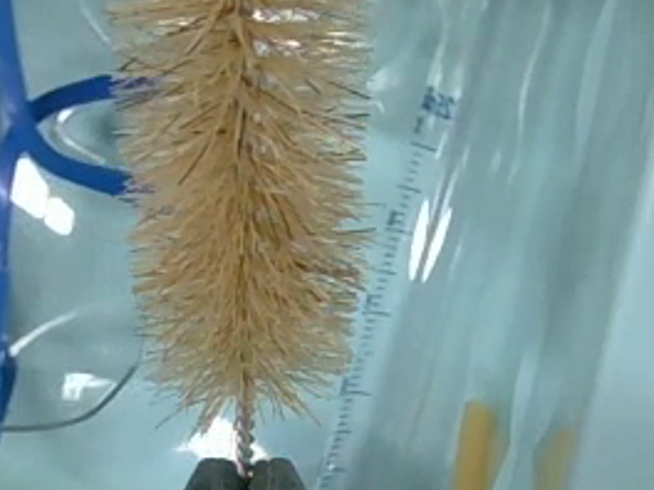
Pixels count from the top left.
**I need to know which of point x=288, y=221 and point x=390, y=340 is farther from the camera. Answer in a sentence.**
Point x=390, y=340 is more distant.

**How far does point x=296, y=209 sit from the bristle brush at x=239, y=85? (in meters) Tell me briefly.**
~0.015 meters

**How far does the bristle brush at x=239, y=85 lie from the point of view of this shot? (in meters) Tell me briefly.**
Maybe 0.118 meters.

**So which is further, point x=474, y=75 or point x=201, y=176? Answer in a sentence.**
Point x=474, y=75 is further.

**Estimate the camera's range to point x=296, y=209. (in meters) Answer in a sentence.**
The depth is 0.122 meters.

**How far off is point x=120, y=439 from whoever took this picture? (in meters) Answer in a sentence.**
It's 0.284 meters away.

